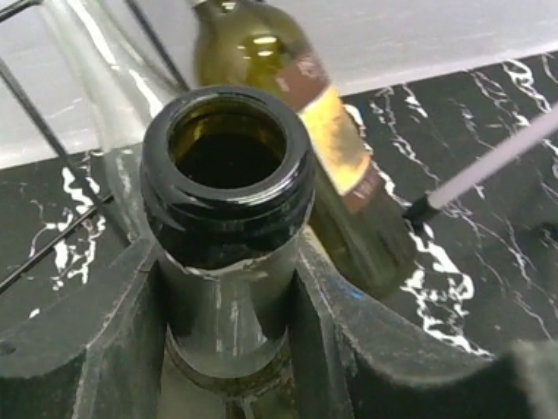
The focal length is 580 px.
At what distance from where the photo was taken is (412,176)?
0.506 meters

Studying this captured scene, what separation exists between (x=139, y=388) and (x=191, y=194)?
41 mm

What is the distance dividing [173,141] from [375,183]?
0.940ft

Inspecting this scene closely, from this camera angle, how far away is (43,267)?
16.06 inches

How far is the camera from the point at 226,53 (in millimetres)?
321

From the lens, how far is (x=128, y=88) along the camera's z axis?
0.280 meters

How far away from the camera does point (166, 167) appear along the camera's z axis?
0.086 m

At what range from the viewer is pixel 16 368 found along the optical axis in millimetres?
61

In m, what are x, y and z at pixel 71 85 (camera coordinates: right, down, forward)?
(-0.158, -0.094, 0.420)

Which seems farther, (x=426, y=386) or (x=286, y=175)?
(x=286, y=175)

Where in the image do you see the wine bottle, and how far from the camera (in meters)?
[224,173], 0.110 meters

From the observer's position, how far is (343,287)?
0.345 feet

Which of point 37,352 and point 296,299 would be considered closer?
point 37,352

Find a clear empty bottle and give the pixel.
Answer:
(93, 40)

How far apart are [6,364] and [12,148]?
42.9 cm

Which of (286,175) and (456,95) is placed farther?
(456,95)

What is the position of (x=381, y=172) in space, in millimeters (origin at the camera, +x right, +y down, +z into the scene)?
(88, -33, 504)

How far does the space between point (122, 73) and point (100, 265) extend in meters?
0.184

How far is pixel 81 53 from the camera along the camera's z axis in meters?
0.272
